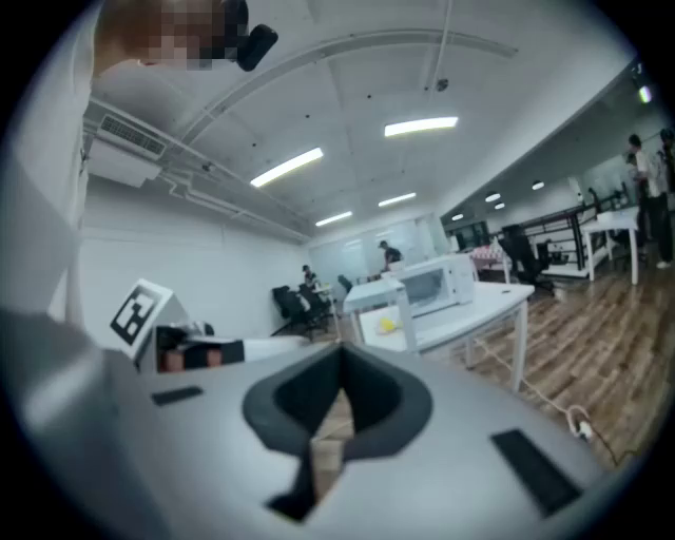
Input: Judging by depth only, is the microwave at (442, 284) nearer to the viewer than the surface at (316, 248)? Answer in JSON.
Output: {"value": true}
Input: How far does the surface at (368, 147) lie from the point of view of this shot, in meters? Answer in JSON.
Output: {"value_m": 3.17}
Input: The surface at (410, 336) or the surface at (464, 245), farther from camera? Answer in JSON.
Output: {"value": "surface at (464, 245)"}
Input: Can you tell how far the surface at (346, 180) is from the camera, in meters? Answer in JSON.
Output: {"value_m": 4.49}
